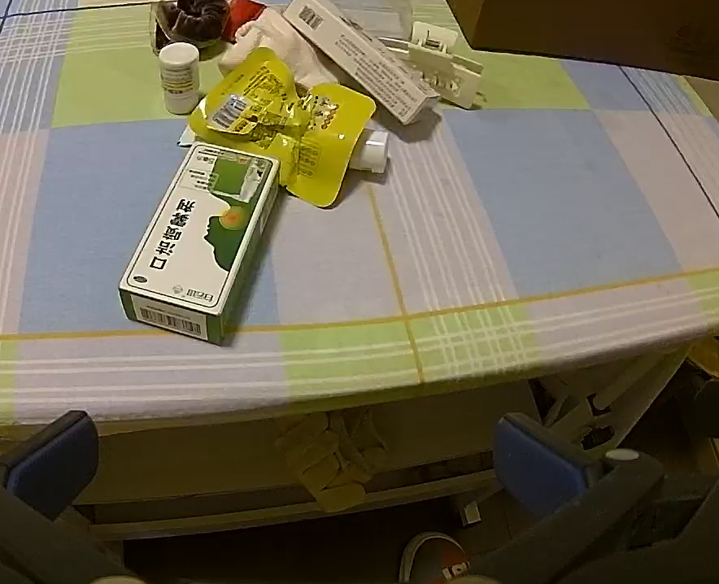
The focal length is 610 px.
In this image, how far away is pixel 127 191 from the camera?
362 mm

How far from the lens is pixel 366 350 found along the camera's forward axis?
0.328 meters

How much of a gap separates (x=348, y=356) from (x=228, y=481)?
42.6 centimetres

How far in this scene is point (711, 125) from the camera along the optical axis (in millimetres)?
514

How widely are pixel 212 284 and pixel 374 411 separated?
456 millimetres

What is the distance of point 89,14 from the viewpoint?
0.463 m

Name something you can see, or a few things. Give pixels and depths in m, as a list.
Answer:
- long white box [364,52]: 0.399 m
- white clip [442,61]: 0.427 m
- yellow pouch [288,122]: 0.369 m
- green-and-white box [199,241]: 0.312 m
- dark hair scrunchie [198,12]: 0.442 m
- small white bottle [180,76]: 0.378 m

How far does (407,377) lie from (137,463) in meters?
0.473

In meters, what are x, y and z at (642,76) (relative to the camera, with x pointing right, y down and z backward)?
(0.287, -0.210, -0.535)

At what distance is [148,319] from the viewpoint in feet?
1.011

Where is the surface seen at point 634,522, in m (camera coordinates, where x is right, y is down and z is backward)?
(0.043, 0.035, -0.082)

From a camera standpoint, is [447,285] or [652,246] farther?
[652,246]

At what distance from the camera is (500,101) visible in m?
0.470

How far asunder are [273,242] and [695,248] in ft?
1.037

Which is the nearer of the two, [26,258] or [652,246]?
[26,258]

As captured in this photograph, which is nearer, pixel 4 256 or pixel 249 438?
pixel 4 256

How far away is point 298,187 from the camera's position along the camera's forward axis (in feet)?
1.241

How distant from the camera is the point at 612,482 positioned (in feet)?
0.286
